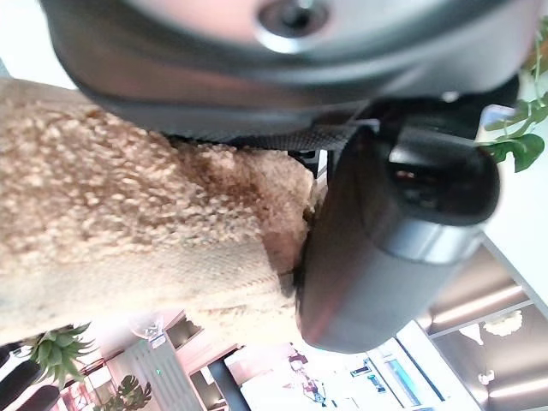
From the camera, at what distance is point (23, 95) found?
0.239ft

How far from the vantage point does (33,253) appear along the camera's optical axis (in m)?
0.074

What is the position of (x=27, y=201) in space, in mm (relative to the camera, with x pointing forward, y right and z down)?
(73, -72, -5)

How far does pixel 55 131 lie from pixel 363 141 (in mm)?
85

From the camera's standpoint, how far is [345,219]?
2.51 inches

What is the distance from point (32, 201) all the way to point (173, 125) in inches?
1.91

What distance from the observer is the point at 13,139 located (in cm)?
7.0

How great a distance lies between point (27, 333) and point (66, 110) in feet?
0.228

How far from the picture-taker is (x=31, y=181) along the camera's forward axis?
72mm

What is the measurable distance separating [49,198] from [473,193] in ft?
0.357

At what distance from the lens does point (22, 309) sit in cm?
7.6

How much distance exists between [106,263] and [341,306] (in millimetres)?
72

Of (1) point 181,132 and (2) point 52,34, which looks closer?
(2) point 52,34

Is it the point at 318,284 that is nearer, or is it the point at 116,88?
the point at 116,88

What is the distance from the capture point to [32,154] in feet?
0.236

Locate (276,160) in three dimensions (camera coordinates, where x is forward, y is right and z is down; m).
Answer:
(0.079, -0.003, -0.018)

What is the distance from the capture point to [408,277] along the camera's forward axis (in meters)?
0.062

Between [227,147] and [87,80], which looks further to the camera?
[227,147]

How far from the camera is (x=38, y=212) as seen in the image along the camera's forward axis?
0.242 ft

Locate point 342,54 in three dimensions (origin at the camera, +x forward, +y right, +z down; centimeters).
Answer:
(4.5, 1.0, -2.9)

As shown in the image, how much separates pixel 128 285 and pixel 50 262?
22mm
